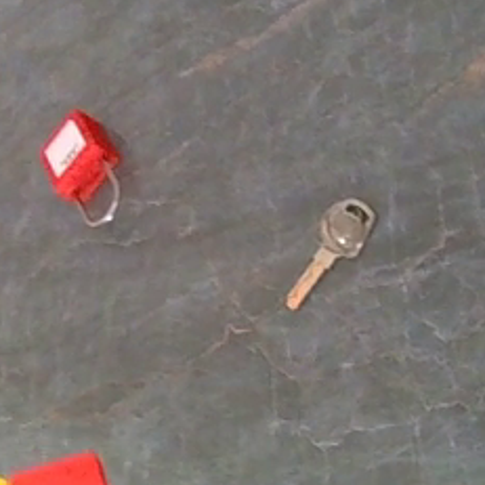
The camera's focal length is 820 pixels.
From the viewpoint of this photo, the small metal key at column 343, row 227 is 34.1 centimeters away.
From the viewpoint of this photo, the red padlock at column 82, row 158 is 46.5 centimeters away.
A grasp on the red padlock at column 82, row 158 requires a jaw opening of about 4.1 centimeters.
